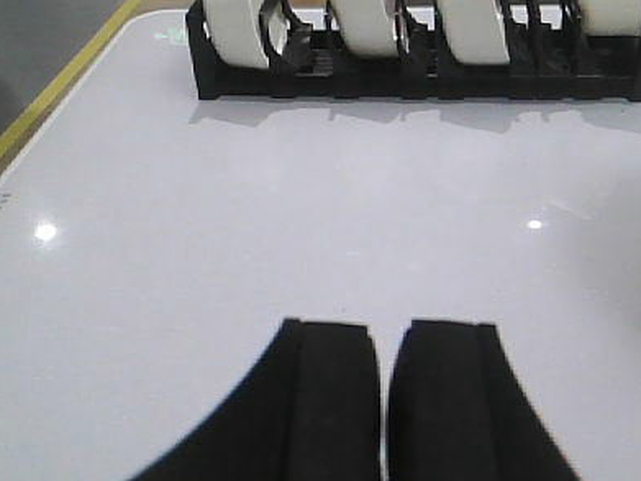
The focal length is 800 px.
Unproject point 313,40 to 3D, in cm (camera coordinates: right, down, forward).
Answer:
(-0.6, -19.4, 77.6)

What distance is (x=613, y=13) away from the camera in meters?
0.651

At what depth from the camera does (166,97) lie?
74.0 centimetres

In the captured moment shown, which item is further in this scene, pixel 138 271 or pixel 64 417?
pixel 138 271

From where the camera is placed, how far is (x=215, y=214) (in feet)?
1.928

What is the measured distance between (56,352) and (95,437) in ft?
0.243

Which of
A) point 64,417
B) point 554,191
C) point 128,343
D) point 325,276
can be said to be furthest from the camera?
point 554,191

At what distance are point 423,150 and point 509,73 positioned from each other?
0.401 feet

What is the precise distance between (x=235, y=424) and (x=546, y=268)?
45.0 centimetres

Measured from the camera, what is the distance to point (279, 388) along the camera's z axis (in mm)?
99

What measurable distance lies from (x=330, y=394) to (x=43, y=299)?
46.3 cm

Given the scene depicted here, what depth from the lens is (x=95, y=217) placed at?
59.4cm

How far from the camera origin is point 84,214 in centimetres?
59.9

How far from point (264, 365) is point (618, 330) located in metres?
0.404

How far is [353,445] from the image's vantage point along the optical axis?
0.087 m

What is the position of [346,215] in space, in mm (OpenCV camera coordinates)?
(19, -18, 574)

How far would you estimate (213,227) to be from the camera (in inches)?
22.63

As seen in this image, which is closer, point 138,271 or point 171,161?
point 138,271

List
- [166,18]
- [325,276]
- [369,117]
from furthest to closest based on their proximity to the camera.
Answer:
[166,18], [369,117], [325,276]

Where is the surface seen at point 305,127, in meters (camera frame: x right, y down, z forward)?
(-0.013, -0.096, 0.682)

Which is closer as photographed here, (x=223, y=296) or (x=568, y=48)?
(x=223, y=296)

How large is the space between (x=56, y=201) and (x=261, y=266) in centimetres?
18.1

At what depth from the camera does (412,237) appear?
1.804 ft
